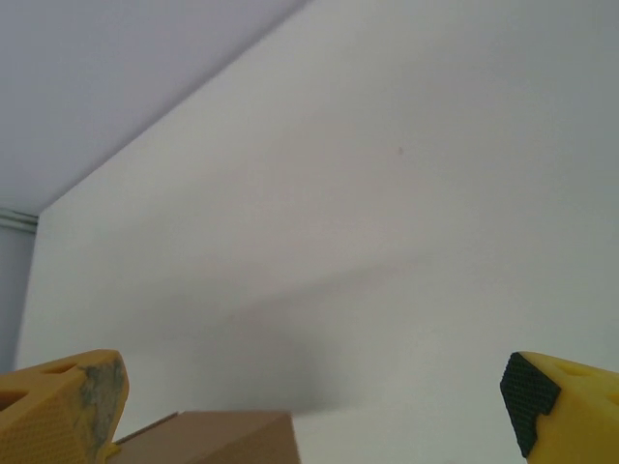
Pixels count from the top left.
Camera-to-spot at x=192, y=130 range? Around 50.2cm.
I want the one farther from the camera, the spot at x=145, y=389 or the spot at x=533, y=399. The spot at x=145, y=389 is further.
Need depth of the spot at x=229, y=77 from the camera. It's roughly 48.4cm from the lens.
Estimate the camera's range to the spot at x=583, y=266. Roughly 22.2cm from the viewpoint.
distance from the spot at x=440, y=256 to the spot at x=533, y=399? Around 19.6cm, point to point.
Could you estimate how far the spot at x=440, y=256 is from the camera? Its depth is about 27.2cm.
